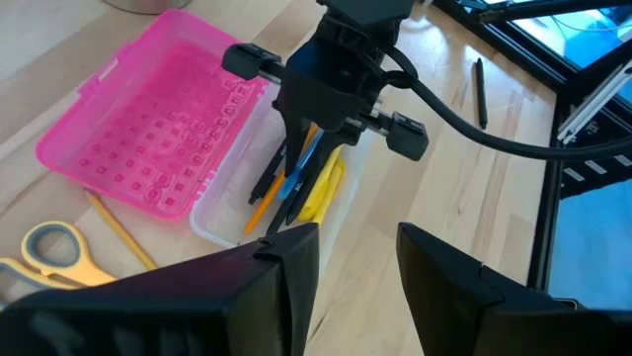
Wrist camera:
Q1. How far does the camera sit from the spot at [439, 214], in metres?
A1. Roughly 0.411m.

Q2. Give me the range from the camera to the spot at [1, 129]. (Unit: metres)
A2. About 0.285m from the camera.

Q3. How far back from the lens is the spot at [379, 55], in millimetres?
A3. Its depth is about 245mm.

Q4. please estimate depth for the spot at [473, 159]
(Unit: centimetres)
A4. It's about 46.8cm away.

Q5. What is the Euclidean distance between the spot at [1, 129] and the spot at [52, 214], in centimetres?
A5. The distance is about 9.3cm.

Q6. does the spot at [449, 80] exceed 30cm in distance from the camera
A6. yes

